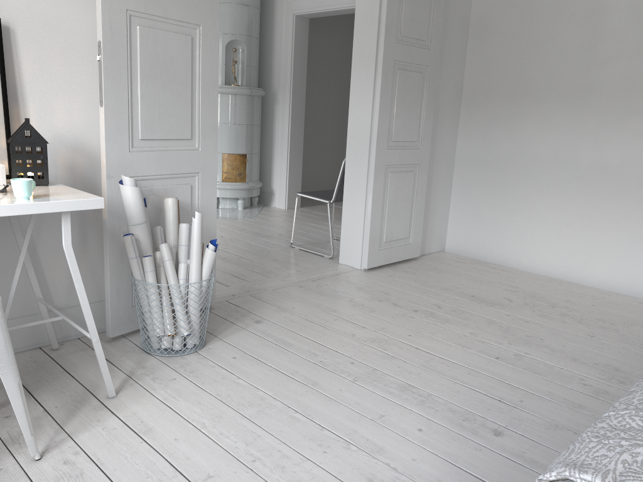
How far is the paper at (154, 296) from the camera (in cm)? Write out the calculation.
Opposite edges: (147, 255), (160, 336)
True span ~ 36.5 cm
Span in pixels = sqrt((160 - 147)**2 + (336 - 255)**2) = 82 px
Focal length ~ 560 px
Depth = focal length * true span / span in pixels = 560 * 36.5 / 82 = 249.3 cm
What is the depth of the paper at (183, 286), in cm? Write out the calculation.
Opposite edges: (186, 262), (179, 350)
True span ~ 40.9 cm
Span in pixels = sqrt((186 - 179)**2 + (350 - 262)**2) = 88 px
Depth = focal length * true span / span in pixels = 560 * 40.9 / 88 = 260.3 cm
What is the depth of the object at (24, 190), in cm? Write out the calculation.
Opposite edges: (11, 185), (35, 185)
True span ~ 8.0 cm
Span in pixels = 35 - 11 = 24 px
Depth = focal length * true span / span in pixels = 560 * 8.0 / 24 = 186.7 cm
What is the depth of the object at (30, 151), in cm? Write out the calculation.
Opposite edges: (26, 118), (28, 177)
True span ~ 22.4 cm
Span in pixels = sqrt((28 - 26)**2 + (177 - 118)**2) = 59 px
Depth = focal length * true span / span in pixels = 560 * 22.4 / 59 = 212.6 cm
